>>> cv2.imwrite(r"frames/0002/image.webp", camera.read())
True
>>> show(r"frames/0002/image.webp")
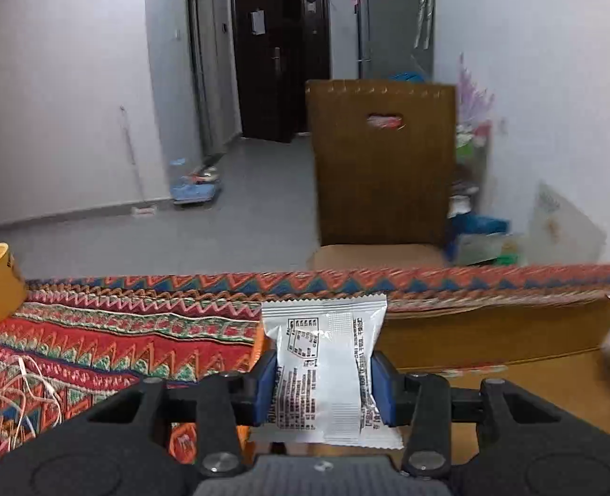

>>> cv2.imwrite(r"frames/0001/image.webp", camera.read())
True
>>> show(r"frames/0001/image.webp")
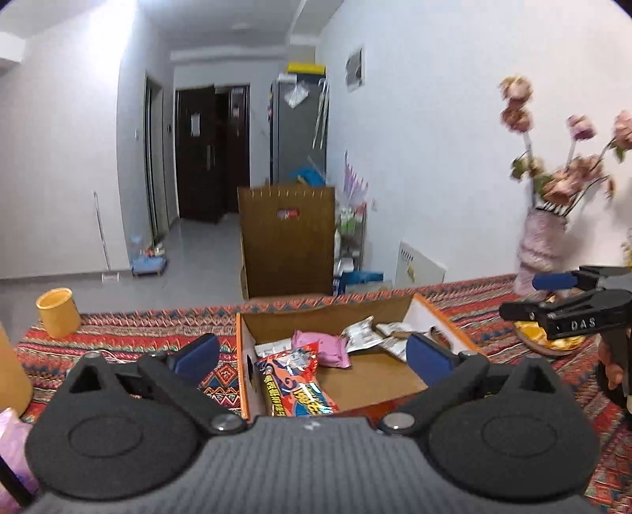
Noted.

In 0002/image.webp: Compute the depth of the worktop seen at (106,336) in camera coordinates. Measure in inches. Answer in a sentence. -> Relative to the camera, the worktop seen at (106,336) sits at a depth of 12 in.
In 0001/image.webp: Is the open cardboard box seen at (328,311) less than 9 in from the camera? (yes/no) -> No
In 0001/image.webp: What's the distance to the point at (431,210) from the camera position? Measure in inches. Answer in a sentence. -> The estimated depth of the point at (431,210) from the camera is 52 in.
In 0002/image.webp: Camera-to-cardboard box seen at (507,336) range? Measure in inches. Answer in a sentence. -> From where the picture was taken, the cardboard box seen at (507,336) is about 9 in away.
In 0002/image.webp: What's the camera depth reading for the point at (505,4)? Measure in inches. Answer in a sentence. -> The distance from the camera to the point at (505,4) is 44 in.
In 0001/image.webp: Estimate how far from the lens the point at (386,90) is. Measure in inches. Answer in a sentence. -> The estimated depth of the point at (386,90) from the camera is 61 in.
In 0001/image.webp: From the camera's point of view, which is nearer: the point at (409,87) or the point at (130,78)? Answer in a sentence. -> Checking the point at (409,87) against the point at (130,78), the one with less depth is the point at (409,87).
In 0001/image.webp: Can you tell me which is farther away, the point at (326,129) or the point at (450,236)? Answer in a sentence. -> Of the pair the point at (326,129) and the point at (450,236), the one farther out is the point at (326,129).
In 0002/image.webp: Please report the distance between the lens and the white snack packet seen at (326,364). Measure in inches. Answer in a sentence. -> The distance between the lens and the white snack packet seen at (326,364) is 5 in.
